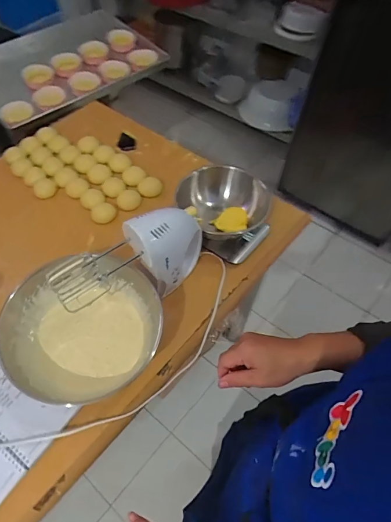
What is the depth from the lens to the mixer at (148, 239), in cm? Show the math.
Edges: (67, 310), (196, 218)
Actual size across the view ≈ 28.3 cm
Apparent size = sqrt((196 - 67)^2 + (310 - 218)^2) = 158 px
Focal length ≈ 350 px
Depth = focal length * actual size / apparent size = 350 * 28.3 / 158 = 62.7 cm
